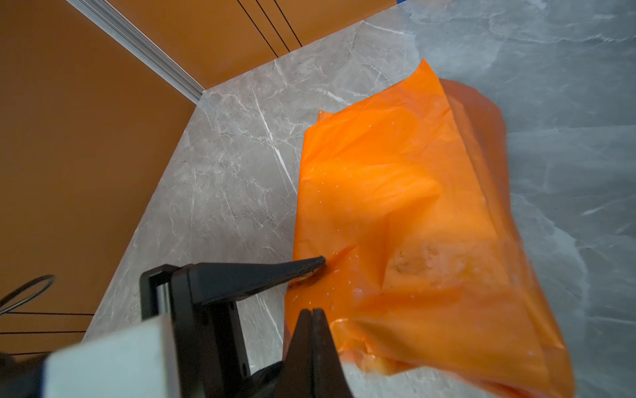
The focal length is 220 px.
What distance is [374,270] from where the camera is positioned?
0.431 feet

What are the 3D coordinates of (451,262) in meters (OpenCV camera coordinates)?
(0.070, 0.032, 0.111)

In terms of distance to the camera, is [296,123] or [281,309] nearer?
[281,309]

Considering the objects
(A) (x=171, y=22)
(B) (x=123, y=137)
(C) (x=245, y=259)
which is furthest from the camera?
(B) (x=123, y=137)

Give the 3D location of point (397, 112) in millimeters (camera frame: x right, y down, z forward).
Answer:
(62, -55, 160)

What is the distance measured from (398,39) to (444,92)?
22.6 cm

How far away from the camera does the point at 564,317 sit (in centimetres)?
14.0

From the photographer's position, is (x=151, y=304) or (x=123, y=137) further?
(x=123, y=137)

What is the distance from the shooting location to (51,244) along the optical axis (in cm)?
47.8

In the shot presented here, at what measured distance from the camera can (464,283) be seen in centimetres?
10.4

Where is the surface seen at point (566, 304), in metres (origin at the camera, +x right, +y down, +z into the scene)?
(0.163, 0.066, 0.142)

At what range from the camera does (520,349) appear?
84 mm

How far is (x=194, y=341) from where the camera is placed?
0.11m

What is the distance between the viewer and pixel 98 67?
538 millimetres

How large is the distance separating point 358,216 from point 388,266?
0.04 m

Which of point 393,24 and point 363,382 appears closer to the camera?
point 363,382

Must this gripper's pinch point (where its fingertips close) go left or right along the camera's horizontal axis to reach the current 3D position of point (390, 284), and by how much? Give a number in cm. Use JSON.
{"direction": "right", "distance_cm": 4.3}

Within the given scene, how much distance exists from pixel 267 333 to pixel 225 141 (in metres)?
0.37

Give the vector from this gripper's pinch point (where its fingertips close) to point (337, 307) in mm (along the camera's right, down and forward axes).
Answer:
(14, 10, 32)

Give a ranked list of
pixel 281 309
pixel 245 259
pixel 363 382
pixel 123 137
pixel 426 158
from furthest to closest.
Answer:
pixel 123 137, pixel 245 259, pixel 281 309, pixel 363 382, pixel 426 158

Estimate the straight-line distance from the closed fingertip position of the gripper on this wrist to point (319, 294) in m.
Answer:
0.05

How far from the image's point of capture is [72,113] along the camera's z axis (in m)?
0.50

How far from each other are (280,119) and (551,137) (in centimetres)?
34.5

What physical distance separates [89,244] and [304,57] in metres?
0.63

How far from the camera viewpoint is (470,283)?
10.3cm

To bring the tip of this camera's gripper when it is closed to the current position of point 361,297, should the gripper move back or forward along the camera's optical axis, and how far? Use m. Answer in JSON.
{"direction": "forward", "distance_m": 0.029}
